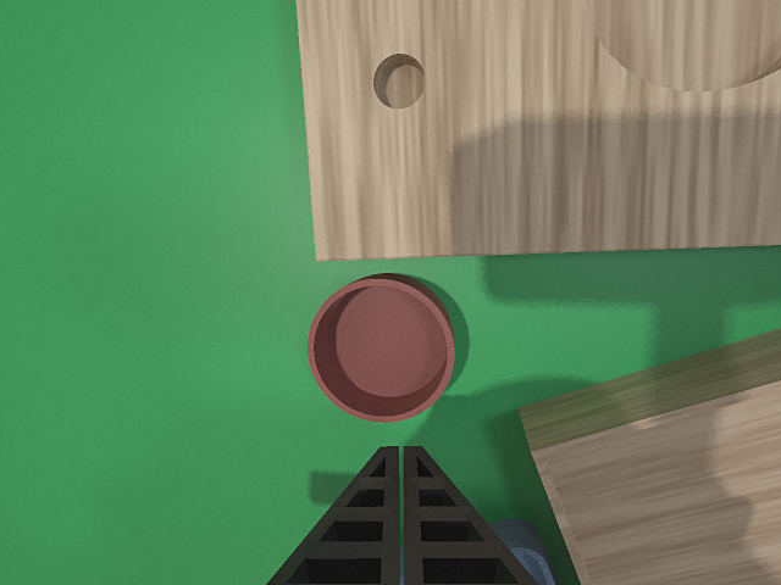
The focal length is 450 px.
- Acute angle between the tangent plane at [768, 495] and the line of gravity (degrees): 90
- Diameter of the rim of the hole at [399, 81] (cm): 1.1
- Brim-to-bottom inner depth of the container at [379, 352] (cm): 1.3
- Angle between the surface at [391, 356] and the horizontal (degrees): 0
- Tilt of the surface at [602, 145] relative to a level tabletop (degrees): 0
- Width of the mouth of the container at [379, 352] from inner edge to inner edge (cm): 3.7
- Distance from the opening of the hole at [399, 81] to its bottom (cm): 0.7
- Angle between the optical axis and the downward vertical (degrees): 13
